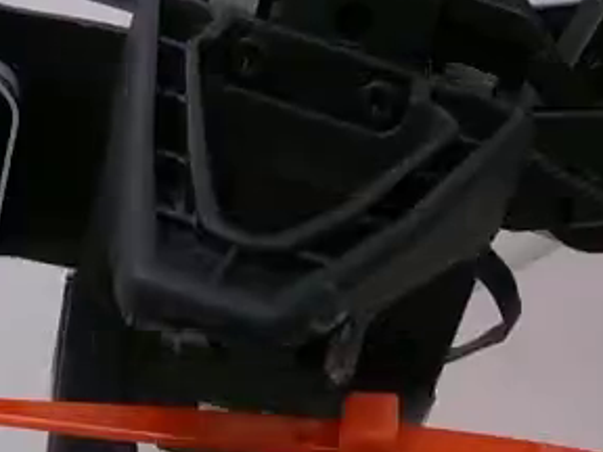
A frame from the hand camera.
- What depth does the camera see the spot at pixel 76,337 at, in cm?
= 12.9
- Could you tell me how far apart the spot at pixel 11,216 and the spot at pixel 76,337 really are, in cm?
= 5.1
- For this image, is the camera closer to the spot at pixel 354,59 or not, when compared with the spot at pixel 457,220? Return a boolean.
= false
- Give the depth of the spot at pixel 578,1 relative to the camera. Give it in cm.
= 24.8
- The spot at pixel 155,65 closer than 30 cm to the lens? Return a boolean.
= true
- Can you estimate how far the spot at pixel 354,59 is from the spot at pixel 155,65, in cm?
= 3.4
